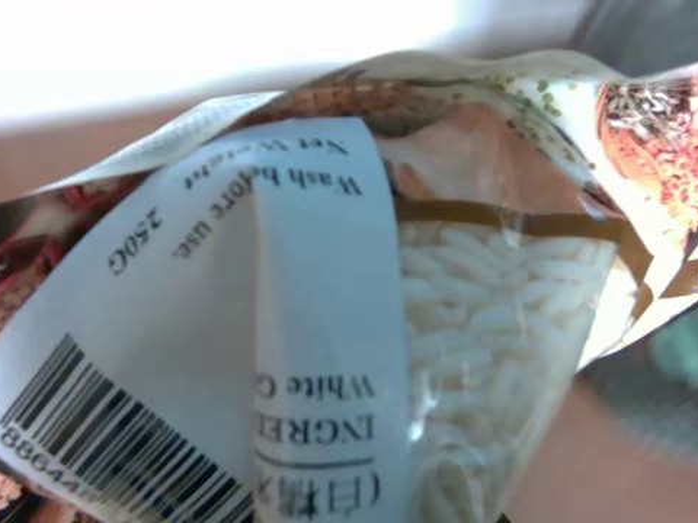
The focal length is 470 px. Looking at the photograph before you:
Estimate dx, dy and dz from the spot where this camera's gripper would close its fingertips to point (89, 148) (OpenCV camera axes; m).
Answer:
(-0.282, -0.157, 0.415)

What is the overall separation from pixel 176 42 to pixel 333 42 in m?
0.160

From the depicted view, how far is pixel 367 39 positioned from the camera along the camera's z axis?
48.9 centimetres

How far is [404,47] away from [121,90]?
0.322 m

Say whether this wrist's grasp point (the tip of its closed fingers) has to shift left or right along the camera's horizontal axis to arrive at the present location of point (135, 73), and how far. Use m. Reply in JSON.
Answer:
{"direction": "left", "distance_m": 0.230}

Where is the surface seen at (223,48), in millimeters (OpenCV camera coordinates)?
(-131, -221, 487)

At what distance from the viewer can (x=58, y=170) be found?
0.505 meters

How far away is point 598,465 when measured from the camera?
343 mm

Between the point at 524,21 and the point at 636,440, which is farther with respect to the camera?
the point at 524,21

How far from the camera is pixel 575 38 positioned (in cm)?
48.8

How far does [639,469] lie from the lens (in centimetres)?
33.9

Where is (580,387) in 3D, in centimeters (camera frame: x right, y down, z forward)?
(17.9, 9.7, 36.4)

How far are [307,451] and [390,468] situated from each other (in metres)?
0.011

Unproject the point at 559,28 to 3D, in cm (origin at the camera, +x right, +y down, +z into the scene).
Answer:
(21.7, -24.1, 48.7)

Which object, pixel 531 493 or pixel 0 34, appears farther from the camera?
pixel 0 34

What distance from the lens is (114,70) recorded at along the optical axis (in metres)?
0.505

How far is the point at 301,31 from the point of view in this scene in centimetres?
47.4

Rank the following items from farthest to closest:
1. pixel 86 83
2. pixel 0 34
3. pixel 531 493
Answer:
pixel 86 83, pixel 0 34, pixel 531 493

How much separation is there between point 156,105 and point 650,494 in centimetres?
57.9

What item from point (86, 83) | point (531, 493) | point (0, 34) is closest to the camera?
point (531, 493)

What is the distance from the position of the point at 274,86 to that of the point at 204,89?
0.263 ft

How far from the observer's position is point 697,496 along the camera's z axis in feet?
1.080

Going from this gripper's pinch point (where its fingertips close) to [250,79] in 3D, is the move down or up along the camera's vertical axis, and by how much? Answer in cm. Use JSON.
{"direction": "up", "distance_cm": 23.6}

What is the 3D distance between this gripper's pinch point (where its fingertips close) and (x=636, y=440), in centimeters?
34.4

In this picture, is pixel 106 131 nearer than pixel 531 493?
No

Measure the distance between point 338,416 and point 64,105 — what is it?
61.6 centimetres

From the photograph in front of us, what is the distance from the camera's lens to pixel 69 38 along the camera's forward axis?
1.516 feet
